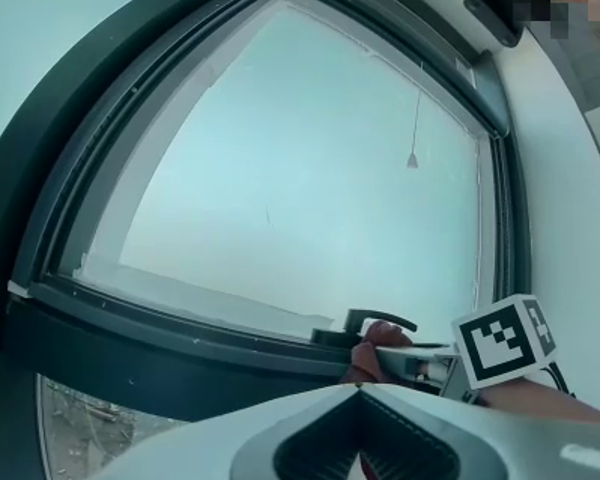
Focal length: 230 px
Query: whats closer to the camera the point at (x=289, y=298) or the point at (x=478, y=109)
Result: point at (x=289, y=298)
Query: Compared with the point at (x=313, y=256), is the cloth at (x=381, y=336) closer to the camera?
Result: Yes.
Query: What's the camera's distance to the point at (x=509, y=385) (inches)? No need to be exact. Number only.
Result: 4
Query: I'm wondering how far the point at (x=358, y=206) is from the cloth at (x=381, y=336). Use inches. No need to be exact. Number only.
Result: 9
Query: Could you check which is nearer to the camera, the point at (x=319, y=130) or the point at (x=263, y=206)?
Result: point at (x=263, y=206)
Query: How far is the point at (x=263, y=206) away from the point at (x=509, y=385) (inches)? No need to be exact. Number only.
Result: 14
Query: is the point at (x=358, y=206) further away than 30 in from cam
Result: No.
